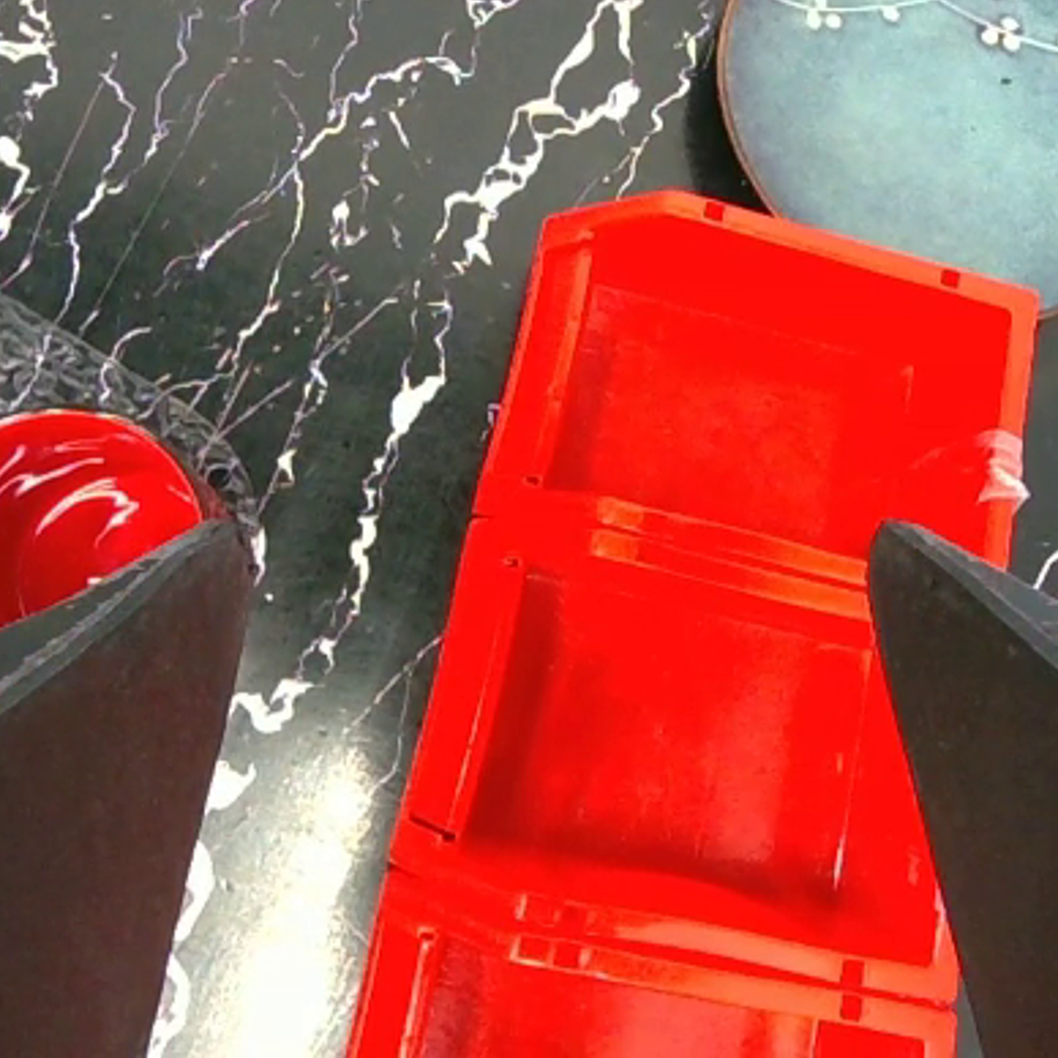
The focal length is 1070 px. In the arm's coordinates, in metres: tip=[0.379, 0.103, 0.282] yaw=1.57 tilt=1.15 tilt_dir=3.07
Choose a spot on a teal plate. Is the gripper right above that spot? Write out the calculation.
Teal plate: pixel (950, 96)
Going straight down, the gripper lands at: (474, 652)
Error right in the picture ≈ 0.213 m
Error up in the picture ≈ 0.248 m
Picture right, in the arm's axes = (cos(yaw), sin(yaw)) = (cos(1.57), sin(1.57)) = (0.001, 1.000)
Picture up, in the arm's axes = (-sin(yaw), cos(yaw)) = (-1.000, 0.001)
Move = error right * picture right + error up * picture up = 0.213 * (0.001, 1.000) + 0.248 * (-1.000, 0.001) = (-0.248, 0.213) m
Target = tip + move = (0.379, 0.103) + (-0.248, 0.213) = (0.131, 0.316) m
Distance to move = sqrt((-0.248)^2 + 0.213^2) = 0.327 m
Lined up (within 0.02 m)? 0.327 >= 0.02, so no
